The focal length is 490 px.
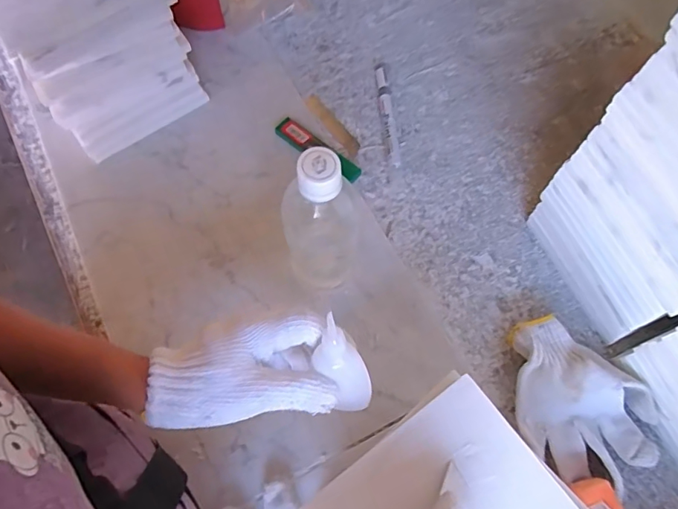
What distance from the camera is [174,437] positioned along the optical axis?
0.45 meters

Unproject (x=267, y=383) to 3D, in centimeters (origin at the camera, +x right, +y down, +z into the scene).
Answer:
(-4.7, 8.5, 32.1)

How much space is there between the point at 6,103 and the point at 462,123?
575mm

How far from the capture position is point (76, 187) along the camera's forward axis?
0.56 metres

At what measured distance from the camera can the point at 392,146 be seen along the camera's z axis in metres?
0.57

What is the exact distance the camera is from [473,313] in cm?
50.8

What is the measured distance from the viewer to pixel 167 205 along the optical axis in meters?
0.54

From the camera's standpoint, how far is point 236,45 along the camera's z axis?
0.63m

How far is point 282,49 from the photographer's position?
63.9cm

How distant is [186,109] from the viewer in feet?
1.93

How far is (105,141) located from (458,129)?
417 mm

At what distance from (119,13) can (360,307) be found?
365mm

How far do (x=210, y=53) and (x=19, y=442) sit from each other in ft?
1.75

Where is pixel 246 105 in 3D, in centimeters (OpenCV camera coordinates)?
(-11.4, -18.4, 60.1)

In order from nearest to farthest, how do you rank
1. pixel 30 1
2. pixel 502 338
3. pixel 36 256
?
1. pixel 30 1
2. pixel 502 338
3. pixel 36 256

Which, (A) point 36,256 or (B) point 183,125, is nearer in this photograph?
(B) point 183,125

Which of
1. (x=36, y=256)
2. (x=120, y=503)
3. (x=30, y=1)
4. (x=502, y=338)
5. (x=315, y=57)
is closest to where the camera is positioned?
(x=120, y=503)

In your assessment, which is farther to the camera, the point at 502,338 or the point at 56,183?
the point at 56,183

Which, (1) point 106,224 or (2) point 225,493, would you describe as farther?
(1) point 106,224

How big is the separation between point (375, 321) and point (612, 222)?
9.11 inches

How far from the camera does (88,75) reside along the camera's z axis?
50.0 centimetres

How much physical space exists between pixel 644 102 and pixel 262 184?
1.216 ft

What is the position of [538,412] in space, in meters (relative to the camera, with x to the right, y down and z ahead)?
(0.184, 0.146, 0.449)
